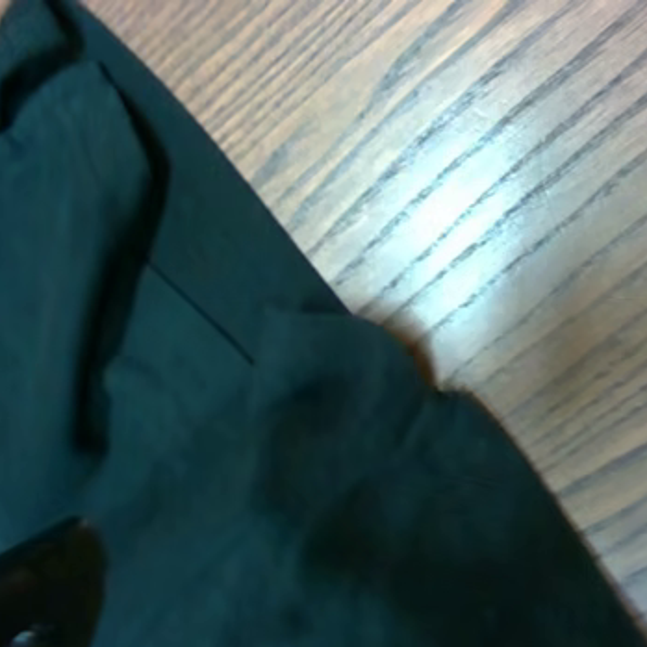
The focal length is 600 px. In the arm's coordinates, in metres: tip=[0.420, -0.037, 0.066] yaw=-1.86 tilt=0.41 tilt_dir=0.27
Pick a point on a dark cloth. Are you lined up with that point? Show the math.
Dark cloth: at (80, 351)
Spot straight below the gripper: (438, 436)
Error right in the image ≈ -0.114 m
Error up in the image ≈ 0.020 m
Image right, in the arm's axes = (cos(yaw), sin(yaw)) = (cos(-1.86), sin(-1.86)) = (-0.285, -0.958)
Image up, in the arm's axes = (-sin(yaw), cos(yaw)) = (0.958, -0.285)
Move = error right × image right + error up × image up = -0.114 × (-0.285, -0.958) + 0.020 × (0.958, -0.285) = (0.052, 0.104) m
Goal = tip + move = (0.420, -0.037) + (0.052, 0.104) = (0.472, 0.067) m
Distance to move = √(0.052² + 0.104²) = 0.116 m
Lined up (within 0.02 m)? 0.116 ≥ 0.02, so no
